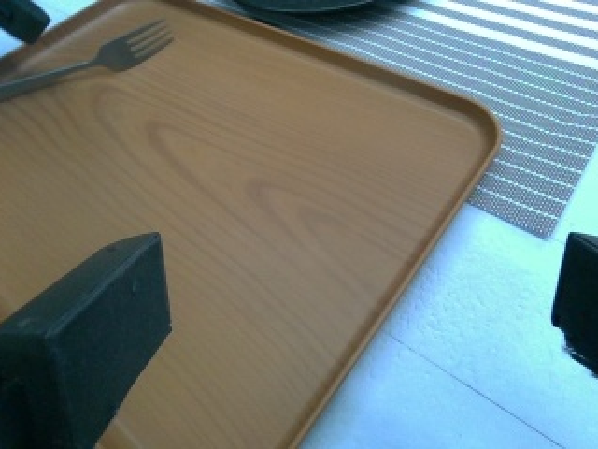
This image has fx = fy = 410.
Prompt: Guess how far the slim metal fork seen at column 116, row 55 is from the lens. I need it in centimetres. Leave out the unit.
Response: 33.9

